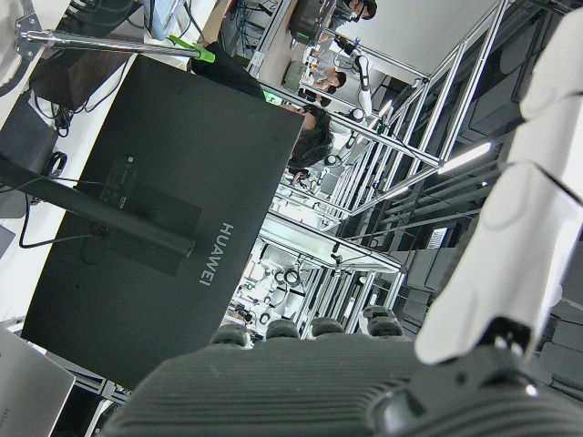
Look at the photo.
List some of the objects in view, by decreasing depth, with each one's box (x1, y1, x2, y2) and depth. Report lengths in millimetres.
- green clamp: [169, 36, 215, 63], 1044 mm
- silver laptop: [0, 329, 75, 437], 793 mm
- black Huawei monitor: [23, 56, 303, 389], 700 mm
- metal rod stand: [17, 31, 201, 58], 506 mm

